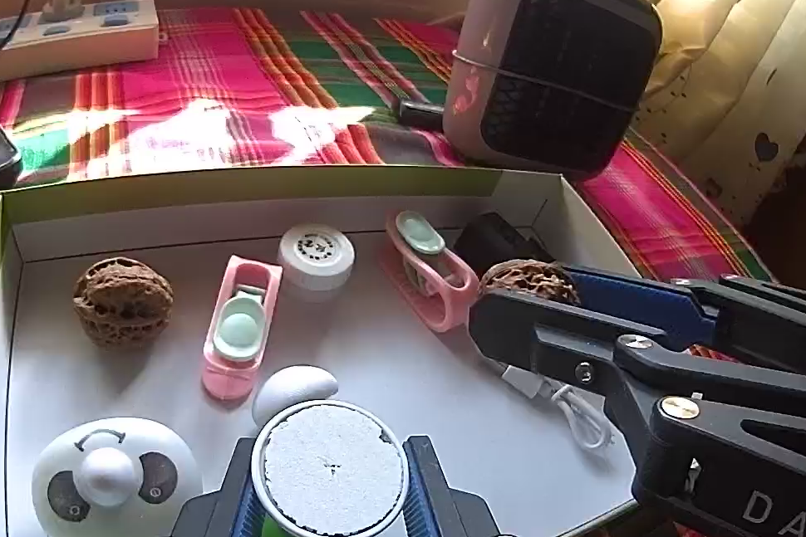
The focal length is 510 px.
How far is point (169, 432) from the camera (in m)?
0.125
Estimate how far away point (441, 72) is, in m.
0.371
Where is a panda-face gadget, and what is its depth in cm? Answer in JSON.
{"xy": [112, 489], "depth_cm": 10.9}
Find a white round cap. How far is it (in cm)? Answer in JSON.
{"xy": [317, 254], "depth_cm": 17.6}
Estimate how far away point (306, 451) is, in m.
0.105
